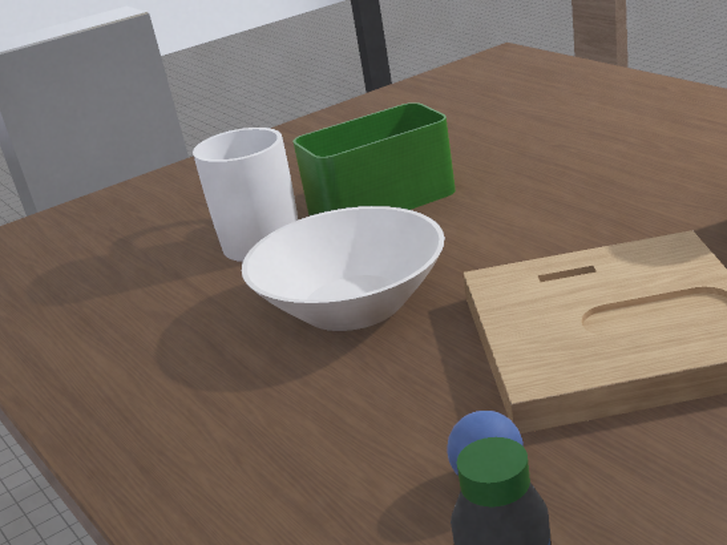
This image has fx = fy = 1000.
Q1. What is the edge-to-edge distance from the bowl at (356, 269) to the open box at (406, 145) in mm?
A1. 53 millimeters

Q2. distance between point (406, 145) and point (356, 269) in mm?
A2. 138 millimeters

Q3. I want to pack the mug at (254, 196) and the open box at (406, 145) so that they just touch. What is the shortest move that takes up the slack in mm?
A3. 18 millimeters

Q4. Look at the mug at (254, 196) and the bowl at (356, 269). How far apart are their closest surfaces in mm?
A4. 43 millimeters

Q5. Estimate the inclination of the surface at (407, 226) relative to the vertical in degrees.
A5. 35 deg

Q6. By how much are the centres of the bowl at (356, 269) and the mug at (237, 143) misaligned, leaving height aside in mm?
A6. 154 millimeters

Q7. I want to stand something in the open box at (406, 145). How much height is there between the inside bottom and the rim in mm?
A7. 69 millimeters

